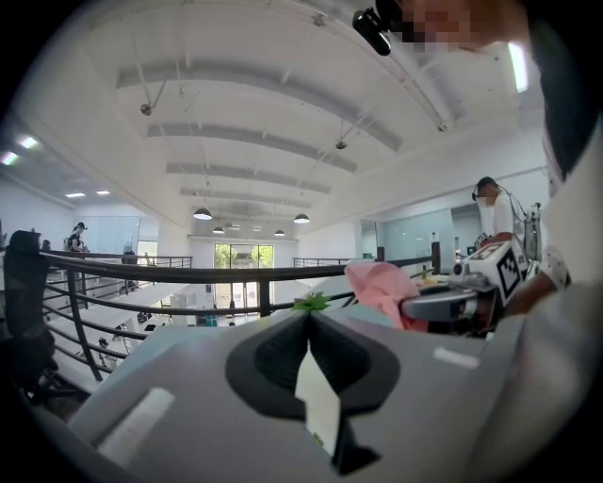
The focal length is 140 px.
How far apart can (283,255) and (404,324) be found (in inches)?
247.99

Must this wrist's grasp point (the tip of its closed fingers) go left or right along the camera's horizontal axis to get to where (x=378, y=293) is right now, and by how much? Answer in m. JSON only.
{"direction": "right", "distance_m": 0.093}

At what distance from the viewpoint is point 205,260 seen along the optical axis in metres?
5.516

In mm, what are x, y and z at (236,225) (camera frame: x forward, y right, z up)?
(5969, -3075, 601)

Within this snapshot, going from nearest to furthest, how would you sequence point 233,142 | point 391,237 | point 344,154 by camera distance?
point 233,142 < point 344,154 < point 391,237

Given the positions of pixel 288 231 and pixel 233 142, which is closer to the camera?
pixel 233 142

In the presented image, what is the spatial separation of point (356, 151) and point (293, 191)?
9.184 feet

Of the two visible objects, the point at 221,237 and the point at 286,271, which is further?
the point at 221,237

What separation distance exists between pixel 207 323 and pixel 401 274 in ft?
28.124

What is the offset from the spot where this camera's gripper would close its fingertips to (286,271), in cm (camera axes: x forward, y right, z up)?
(72.6, -12.1, -13.8)

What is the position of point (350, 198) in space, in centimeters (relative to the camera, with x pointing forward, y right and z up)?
(473.9, 154.3, 142.6)

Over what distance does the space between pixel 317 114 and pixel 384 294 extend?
339.1 cm

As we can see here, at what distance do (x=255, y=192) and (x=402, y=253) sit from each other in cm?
613.0

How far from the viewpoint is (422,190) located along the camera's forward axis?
8.294ft

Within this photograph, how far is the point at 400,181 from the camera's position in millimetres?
3021

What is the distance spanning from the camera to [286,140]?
3135 mm

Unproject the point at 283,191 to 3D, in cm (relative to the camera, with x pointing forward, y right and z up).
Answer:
(545.9, -90.2, 189.0)

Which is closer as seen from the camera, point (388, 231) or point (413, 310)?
point (413, 310)

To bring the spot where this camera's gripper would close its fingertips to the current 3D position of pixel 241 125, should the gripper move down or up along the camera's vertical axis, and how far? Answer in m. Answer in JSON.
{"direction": "up", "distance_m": 2.589}

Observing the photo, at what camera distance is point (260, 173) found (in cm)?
444.3

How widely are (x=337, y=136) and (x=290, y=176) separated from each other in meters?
2.267

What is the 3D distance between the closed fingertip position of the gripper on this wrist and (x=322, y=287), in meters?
2.869

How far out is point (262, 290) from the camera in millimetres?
785

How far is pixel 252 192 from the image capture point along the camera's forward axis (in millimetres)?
5408

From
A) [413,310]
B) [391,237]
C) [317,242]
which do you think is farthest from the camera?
[317,242]

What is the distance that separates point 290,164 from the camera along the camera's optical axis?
161.51 inches

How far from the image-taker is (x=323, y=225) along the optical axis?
5.956 m
